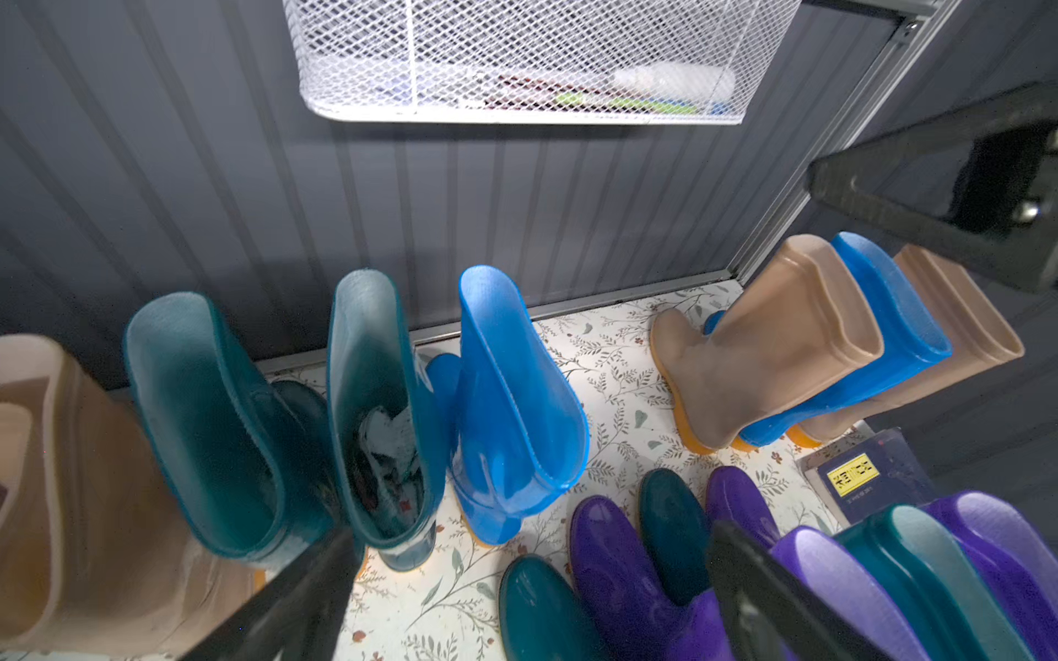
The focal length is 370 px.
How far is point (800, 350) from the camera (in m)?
0.361
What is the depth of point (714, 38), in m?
0.317
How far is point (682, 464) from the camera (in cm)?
51.5
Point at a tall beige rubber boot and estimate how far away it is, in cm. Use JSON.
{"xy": [795, 334], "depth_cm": 37.1}
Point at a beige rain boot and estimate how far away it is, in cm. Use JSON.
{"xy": [945, 276], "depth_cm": 40.5}
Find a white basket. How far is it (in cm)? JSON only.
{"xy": [394, 60], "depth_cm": 22.6}
